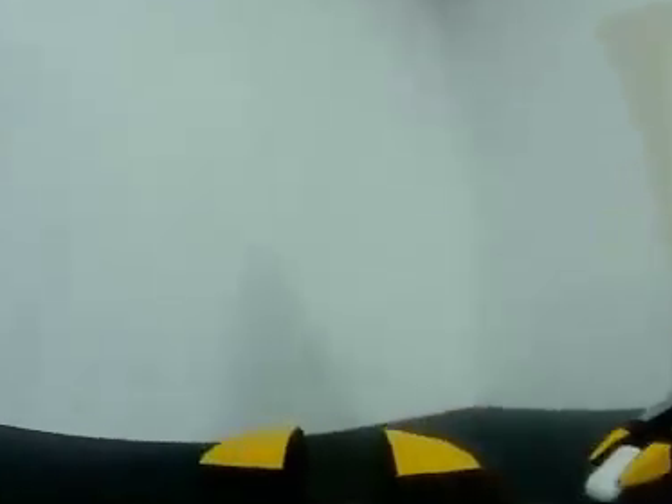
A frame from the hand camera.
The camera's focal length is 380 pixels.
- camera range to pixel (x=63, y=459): 29.2 cm
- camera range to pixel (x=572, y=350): 68.7 cm
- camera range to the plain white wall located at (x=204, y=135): 60.8 cm
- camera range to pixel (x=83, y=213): 46.5 cm
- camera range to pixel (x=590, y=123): 71.0 cm
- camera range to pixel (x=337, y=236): 71.8 cm
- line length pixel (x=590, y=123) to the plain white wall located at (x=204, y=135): 82.9 cm
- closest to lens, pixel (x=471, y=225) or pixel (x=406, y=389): pixel (x=406, y=389)
